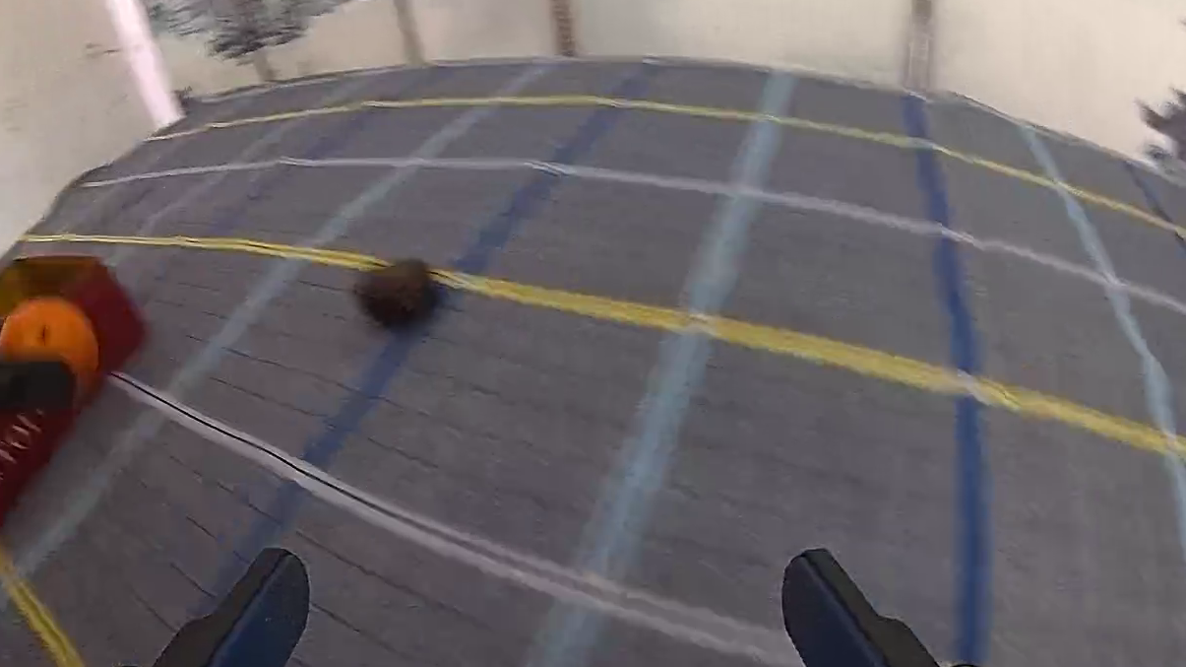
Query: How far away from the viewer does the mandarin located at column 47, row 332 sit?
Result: Looks like 21.6 centimetres.
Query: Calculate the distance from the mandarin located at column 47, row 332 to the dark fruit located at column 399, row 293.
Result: Roughly 18.1 centimetres in a straight line.
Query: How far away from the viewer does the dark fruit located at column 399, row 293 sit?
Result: It's roughly 22.8 centimetres from the lens.
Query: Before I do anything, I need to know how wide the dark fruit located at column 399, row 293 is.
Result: Best guess: 3.2 centimetres.
